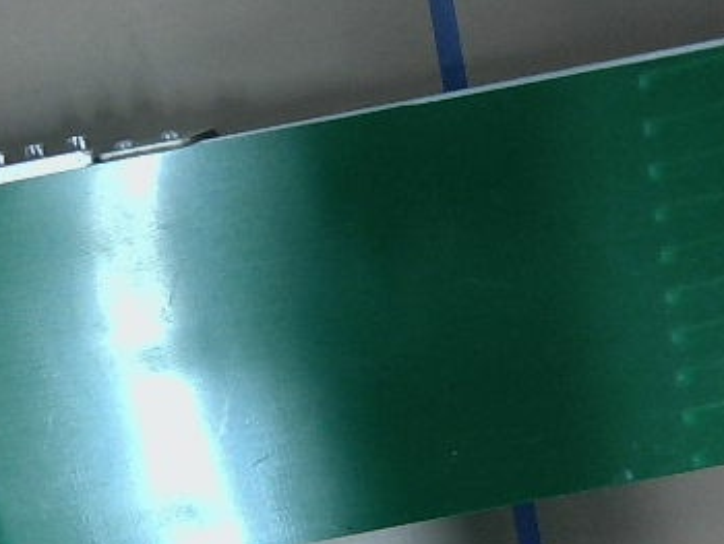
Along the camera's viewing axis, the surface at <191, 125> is 395 mm out.
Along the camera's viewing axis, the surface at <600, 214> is 338 mm out.
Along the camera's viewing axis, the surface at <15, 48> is 387 mm out.
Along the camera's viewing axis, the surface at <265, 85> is 393 mm out.
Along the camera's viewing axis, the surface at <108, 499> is 346 mm out.
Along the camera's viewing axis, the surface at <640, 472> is 349 mm out.
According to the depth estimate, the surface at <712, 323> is 345 mm from the camera.
